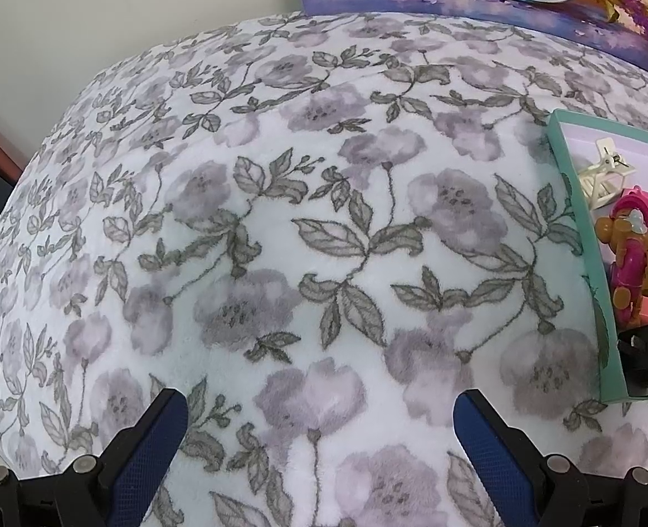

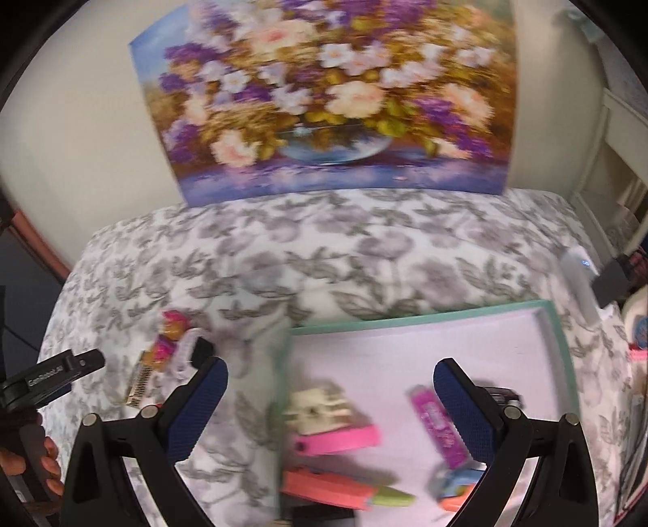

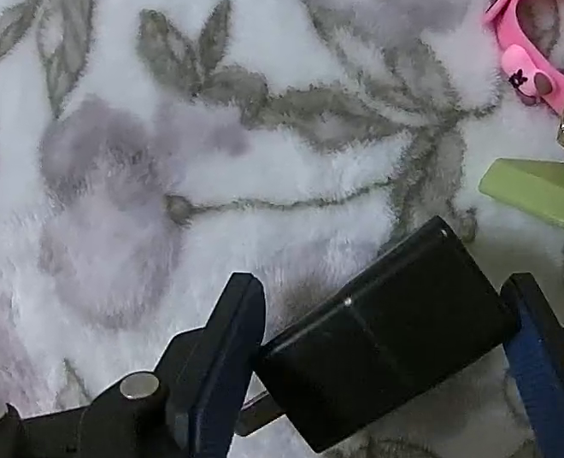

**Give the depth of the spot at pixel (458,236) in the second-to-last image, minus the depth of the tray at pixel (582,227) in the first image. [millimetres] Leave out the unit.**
100

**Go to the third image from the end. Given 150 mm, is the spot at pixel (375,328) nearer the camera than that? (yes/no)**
no

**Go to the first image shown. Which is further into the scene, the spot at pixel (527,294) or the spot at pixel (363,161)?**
spot at pixel (363,161)

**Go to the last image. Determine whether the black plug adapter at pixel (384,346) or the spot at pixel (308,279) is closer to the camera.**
black plug adapter at pixel (384,346)

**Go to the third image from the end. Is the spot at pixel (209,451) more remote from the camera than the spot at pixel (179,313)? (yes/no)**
no

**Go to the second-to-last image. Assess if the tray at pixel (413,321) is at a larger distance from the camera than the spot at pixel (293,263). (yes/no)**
no

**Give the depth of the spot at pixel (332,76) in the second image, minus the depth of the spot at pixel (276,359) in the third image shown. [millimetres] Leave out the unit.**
133

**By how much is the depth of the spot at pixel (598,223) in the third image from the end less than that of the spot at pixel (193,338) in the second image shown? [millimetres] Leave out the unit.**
72

